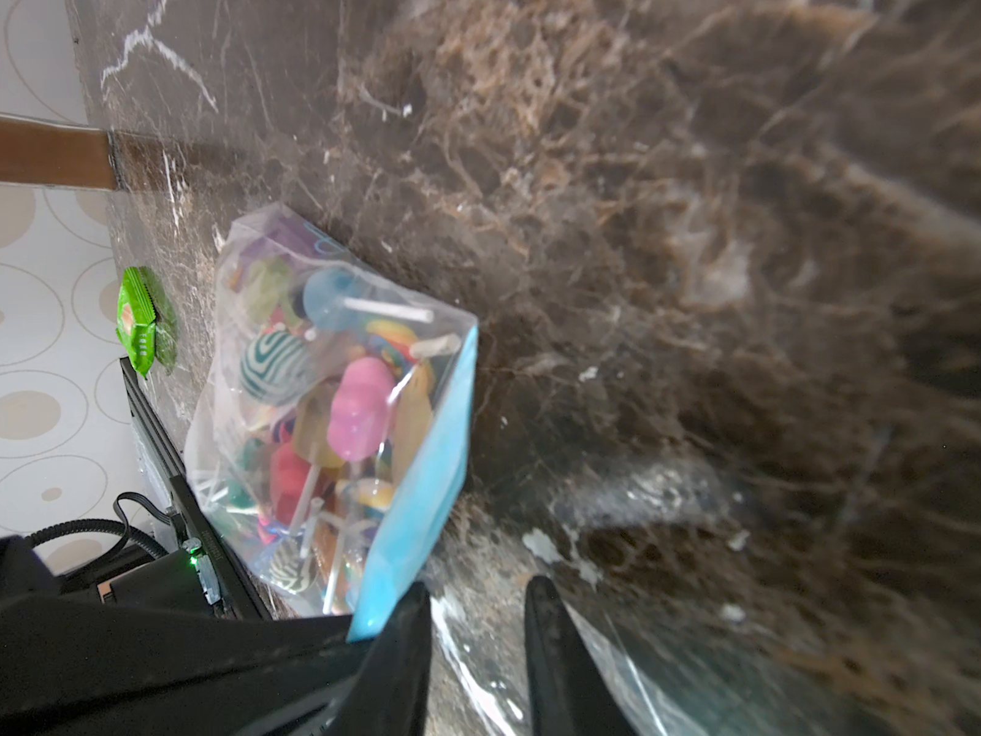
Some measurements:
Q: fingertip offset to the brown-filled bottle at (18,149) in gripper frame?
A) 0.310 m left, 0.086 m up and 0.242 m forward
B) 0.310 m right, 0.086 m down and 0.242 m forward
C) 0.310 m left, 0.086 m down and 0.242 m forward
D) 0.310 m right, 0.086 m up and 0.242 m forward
A
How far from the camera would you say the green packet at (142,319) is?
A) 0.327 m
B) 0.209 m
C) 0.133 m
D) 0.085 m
A
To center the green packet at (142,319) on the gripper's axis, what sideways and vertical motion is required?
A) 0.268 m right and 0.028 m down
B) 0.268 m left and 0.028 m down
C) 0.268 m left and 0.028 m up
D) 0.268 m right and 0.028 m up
B
